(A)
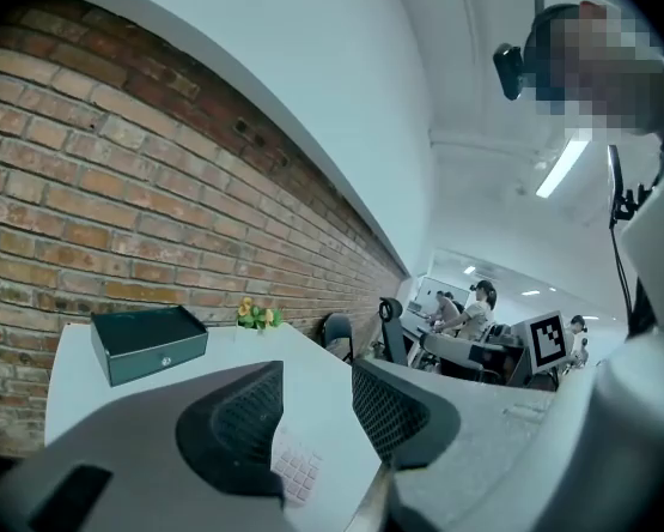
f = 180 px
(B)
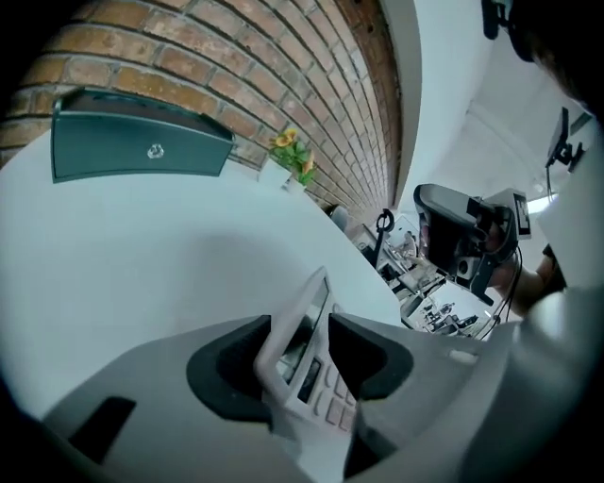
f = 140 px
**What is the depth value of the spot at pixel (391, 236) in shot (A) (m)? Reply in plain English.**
Estimated at 1.39 metres.

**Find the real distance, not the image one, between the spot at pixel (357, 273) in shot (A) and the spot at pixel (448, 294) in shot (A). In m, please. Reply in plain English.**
It comes to 3.52 metres.

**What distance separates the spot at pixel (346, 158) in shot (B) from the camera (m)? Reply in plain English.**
Maybe 0.66 metres.

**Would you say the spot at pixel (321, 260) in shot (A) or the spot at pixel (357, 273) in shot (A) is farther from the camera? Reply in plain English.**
My answer is the spot at pixel (357, 273) in shot (A).

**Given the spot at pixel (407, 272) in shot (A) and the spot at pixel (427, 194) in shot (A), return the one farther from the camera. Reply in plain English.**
The spot at pixel (407, 272) in shot (A) lies farther out.

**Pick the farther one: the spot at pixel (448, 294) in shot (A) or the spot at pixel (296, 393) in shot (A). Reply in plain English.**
It's the spot at pixel (448, 294) in shot (A).

